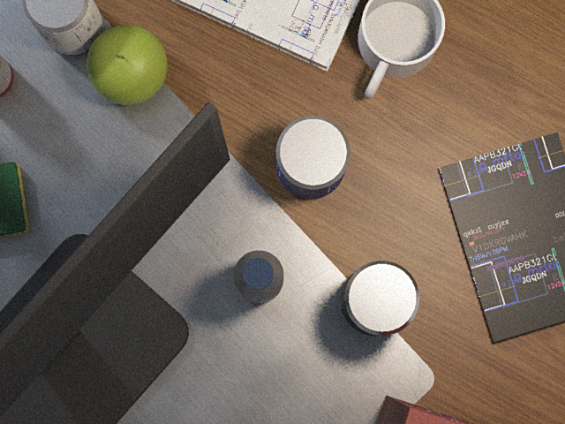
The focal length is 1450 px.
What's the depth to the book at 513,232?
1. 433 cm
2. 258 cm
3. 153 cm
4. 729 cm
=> 3
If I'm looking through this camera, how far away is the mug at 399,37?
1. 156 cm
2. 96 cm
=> 1
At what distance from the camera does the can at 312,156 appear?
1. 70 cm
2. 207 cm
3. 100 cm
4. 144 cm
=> 4
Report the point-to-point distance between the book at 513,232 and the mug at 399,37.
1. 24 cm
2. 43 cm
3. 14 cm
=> 1
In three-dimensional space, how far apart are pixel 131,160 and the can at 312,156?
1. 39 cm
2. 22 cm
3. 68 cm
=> 2
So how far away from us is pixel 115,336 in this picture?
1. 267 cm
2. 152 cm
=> 2
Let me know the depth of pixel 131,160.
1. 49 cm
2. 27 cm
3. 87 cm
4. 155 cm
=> 4
